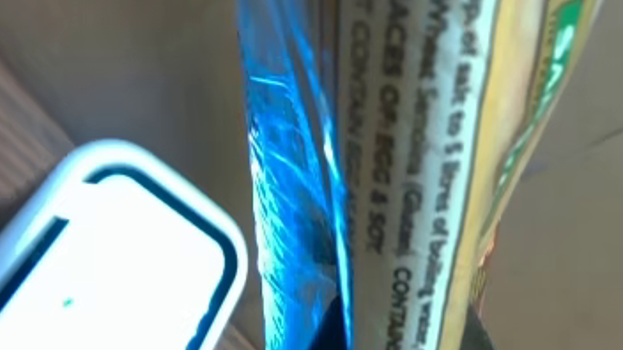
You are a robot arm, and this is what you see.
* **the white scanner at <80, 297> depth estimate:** 21 centimeters
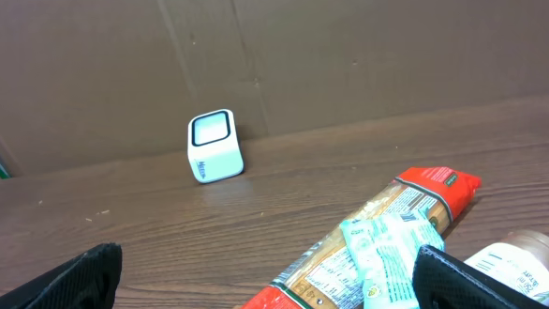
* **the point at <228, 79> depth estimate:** 63 centimeters
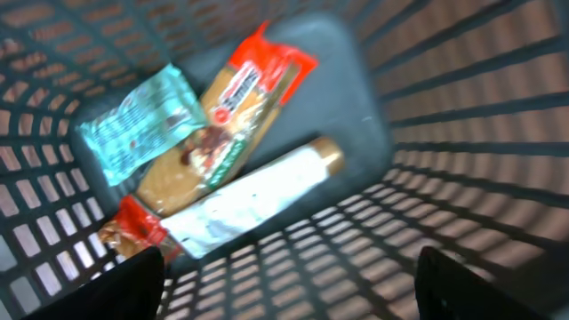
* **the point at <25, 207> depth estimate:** 23 centimeters
